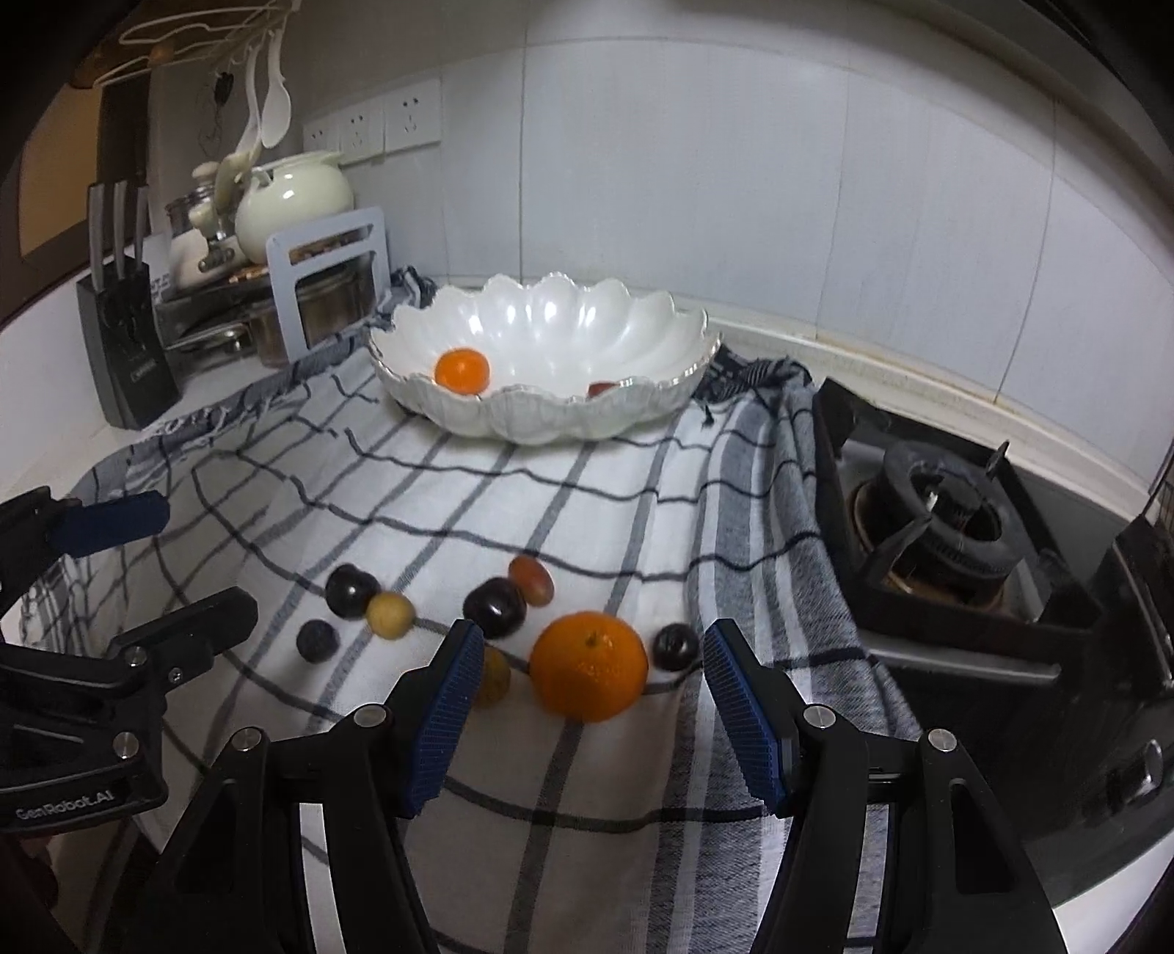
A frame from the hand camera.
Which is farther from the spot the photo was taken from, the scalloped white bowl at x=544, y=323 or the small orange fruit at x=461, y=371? the scalloped white bowl
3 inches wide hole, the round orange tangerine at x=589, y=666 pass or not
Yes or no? yes
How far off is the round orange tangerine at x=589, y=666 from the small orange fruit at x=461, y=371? 11 inches
